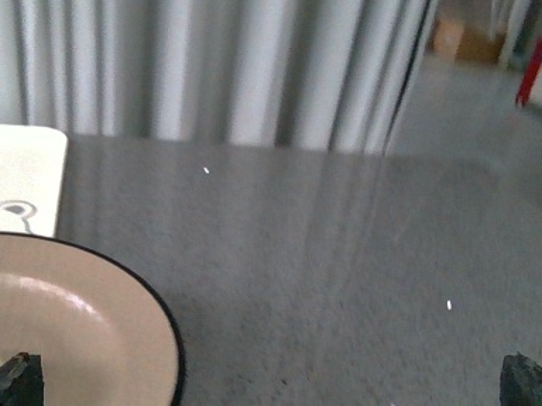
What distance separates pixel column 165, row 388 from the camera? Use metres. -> 0.255 metres
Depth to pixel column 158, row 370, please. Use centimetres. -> 26.8 centimetres
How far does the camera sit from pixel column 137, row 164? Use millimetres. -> 615 millimetres
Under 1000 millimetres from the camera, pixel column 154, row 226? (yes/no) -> Yes
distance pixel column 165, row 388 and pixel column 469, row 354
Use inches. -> 9.9 inches
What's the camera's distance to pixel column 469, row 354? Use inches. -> 16.3 inches
